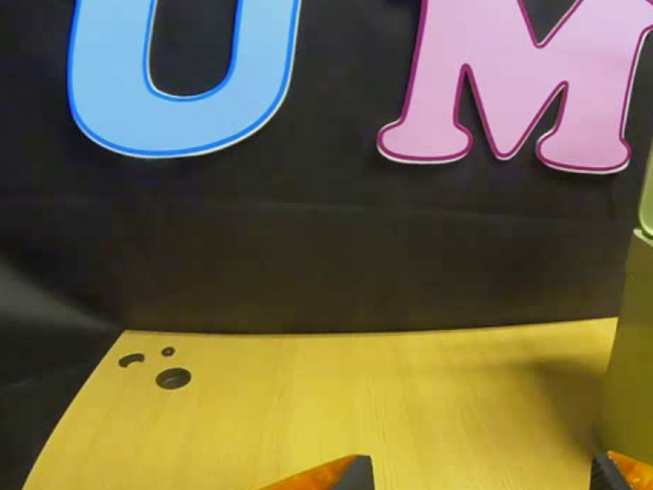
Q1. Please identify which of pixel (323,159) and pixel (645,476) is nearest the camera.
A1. Pixel (645,476) is the nearer one.

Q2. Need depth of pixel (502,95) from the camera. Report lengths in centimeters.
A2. Somewhere near 50.1 centimeters.

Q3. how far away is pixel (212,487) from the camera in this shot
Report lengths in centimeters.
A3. I'd say 41.0 centimeters.

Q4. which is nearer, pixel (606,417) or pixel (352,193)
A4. Should be pixel (606,417).

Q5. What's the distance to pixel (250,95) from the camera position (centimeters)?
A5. I'd say 49.6 centimeters.

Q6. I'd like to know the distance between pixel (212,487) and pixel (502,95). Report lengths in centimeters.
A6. approx 60.4 centimeters

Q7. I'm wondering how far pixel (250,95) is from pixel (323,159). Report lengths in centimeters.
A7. Best guess: 12.6 centimeters.

